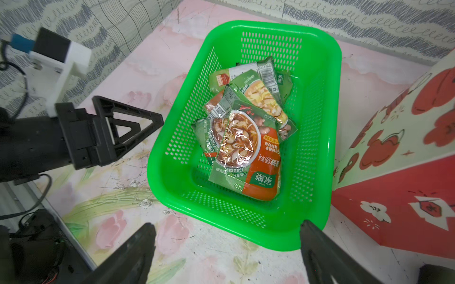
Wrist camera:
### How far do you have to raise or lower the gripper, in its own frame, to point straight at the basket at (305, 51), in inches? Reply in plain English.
The end-effector-frame vertical offset from the gripper line to the basket comes out to 3.6 inches up.

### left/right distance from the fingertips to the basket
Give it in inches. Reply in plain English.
The left/right gap between the gripper fingers and the basket measures 6.6 inches right.

